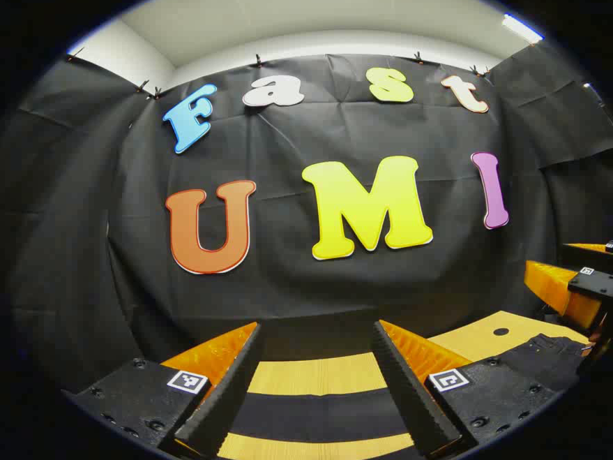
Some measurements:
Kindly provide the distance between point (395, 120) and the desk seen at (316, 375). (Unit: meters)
0.901 m.
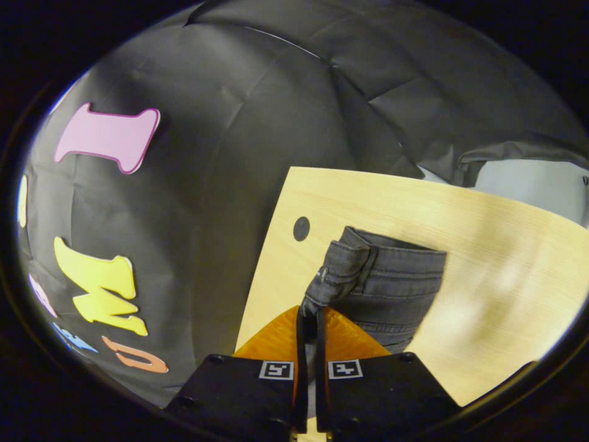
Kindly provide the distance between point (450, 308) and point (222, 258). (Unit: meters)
0.531 m.
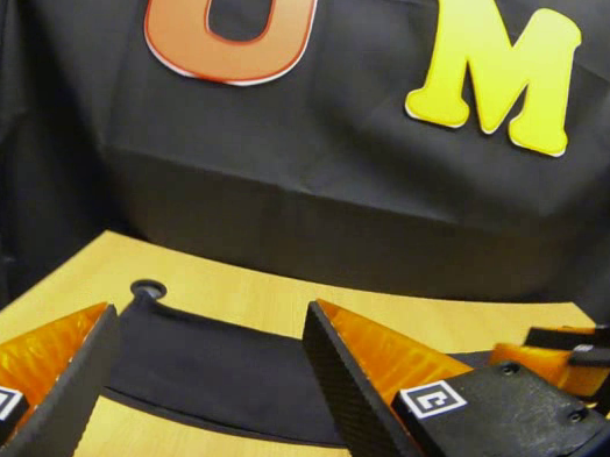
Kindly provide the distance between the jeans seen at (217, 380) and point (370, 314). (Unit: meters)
0.311 m.
